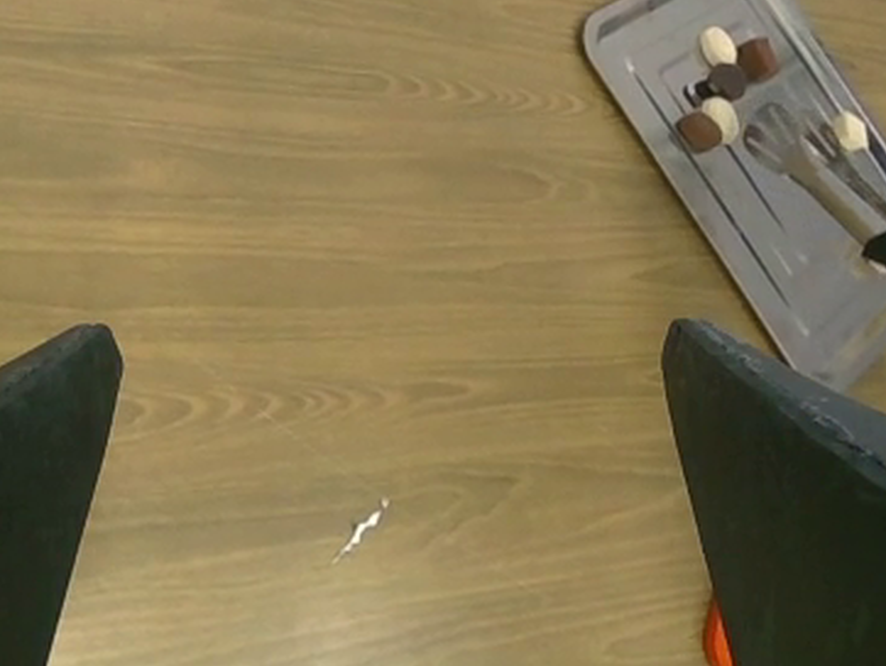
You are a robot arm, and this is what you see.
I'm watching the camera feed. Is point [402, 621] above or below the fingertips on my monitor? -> In the photo, point [402, 621] is below the fingertips.
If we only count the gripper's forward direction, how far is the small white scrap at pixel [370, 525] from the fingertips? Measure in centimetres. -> Something like 13.6 centimetres.
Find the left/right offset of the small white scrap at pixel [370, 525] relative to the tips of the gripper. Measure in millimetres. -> That's 13 millimetres left.
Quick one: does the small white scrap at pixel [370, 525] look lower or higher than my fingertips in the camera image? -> In the camera image, the small white scrap at pixel [370, 525] appears lower than the fingertips.
